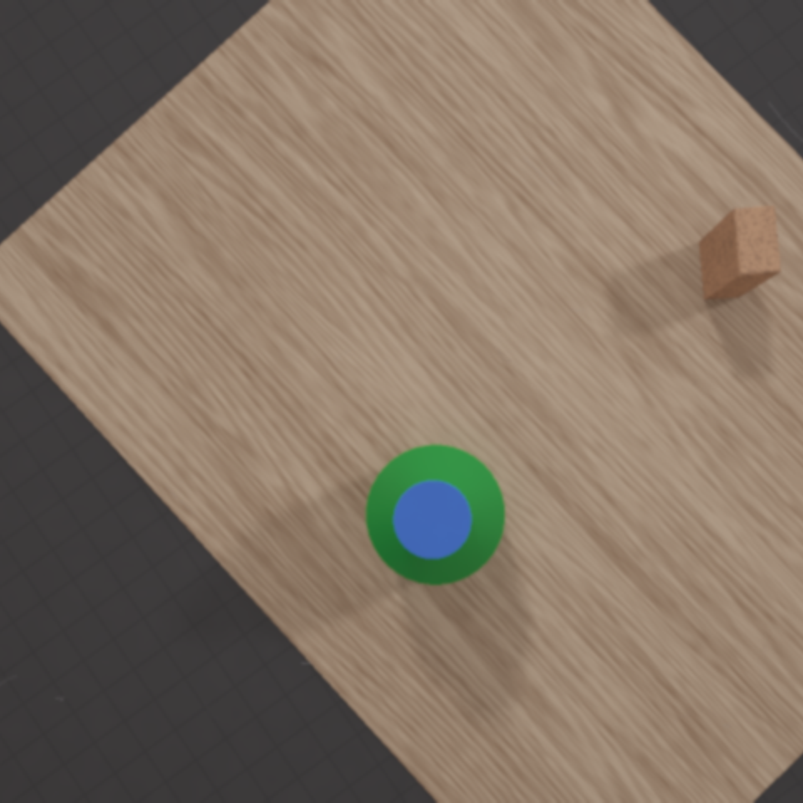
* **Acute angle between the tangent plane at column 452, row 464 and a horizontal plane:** 58°
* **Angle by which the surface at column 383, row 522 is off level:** 58°
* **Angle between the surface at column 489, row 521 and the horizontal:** 58°
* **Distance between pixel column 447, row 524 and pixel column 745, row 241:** 20.0 centimeters
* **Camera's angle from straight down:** 5°
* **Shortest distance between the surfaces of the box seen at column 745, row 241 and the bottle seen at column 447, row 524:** 14.8 centimeters
